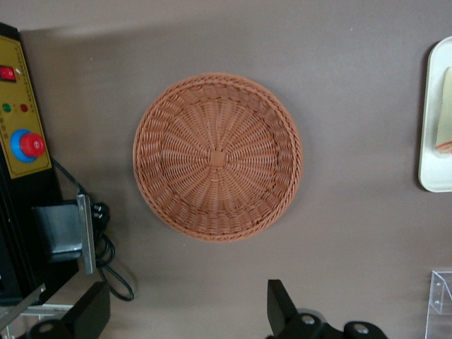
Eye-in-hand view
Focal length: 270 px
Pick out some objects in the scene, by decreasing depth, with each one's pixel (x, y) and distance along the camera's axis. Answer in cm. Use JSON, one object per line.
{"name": "round wicker basket", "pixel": [217, 157], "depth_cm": 50.1}
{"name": "white tray", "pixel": [435, 172], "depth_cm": 49.7}
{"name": "black yellow control box", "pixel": [28, 179], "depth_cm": 47.2}

